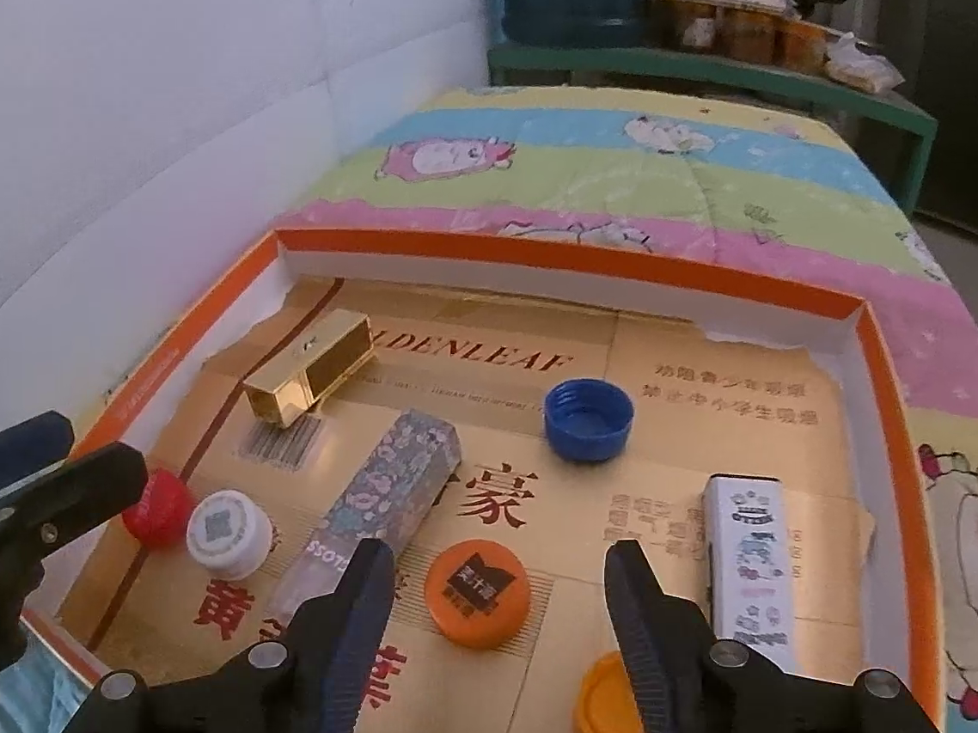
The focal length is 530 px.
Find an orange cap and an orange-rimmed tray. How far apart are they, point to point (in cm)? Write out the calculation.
Orange cap: pixel (477, 591), depth: about 13.8 cm
Orange-rimmed tray: pixel (888, 376), depth: about 16.1 cm
Gap across the image: about 16.4 cm
Depth gap = 16.1 - 13.8 = 2.3 cm
Straight-line distance = sqrt(gap across the image^2 + depth gap^2) = sqrt(16.4^2 + 2.3^2) = 16.6 cm
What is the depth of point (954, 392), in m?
0.194
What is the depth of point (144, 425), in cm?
19.4
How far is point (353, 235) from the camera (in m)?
0.250
